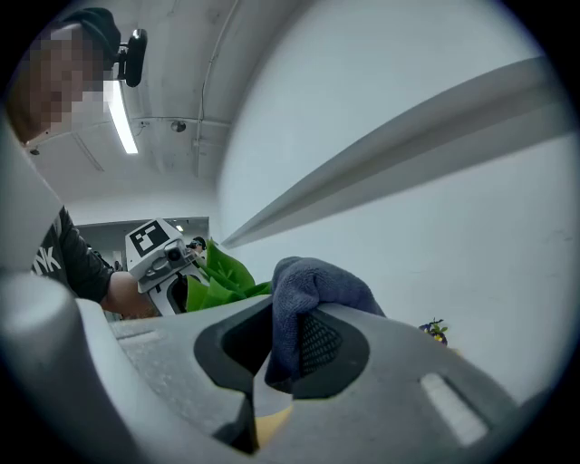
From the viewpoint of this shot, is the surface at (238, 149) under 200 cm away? Yep
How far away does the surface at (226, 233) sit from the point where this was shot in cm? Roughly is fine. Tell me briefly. Somewhere near 203 cm.
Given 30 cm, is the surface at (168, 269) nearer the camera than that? Yep
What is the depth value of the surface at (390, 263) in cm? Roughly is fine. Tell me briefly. About 43 cm from the camera.
